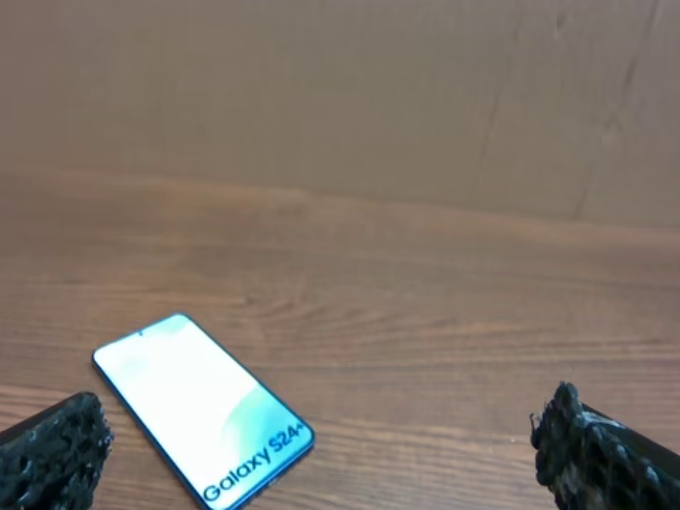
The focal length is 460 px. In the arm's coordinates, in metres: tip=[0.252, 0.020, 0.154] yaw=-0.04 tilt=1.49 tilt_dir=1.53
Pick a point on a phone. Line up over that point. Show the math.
Phone: pixel (227, 434)
Going straight down, the gripper lands: below the picture
Gap right in the picture ≈ -0.047 m
Gap up in the picture ≈ 0.115 m
Picture right, in the arm's axes = (cos(yaw), sin(yaw)) = (cos(-0.04), sin(-0.04)) = (0.999, -0.040)
Picture up, in the arm's axes = (-sin(yaw), cos(yaw)) = (0.040, 0.999)
Move = gap right · picture right + gap up · picture up = -0.047 · (0.999, -0.040) + 0.115 · (0.040, 0.999) = (-0.042, 0.117) m
Target = tip + move = (0.252, 0.020) + (-0.042, 0.117) = (0.210, 0.137) m
Length of the move = √((-0.042)² + 0.117²) = 0.124 m
Lined up already (within 0.02 m)? 0.124 ≥ 0.02, so no
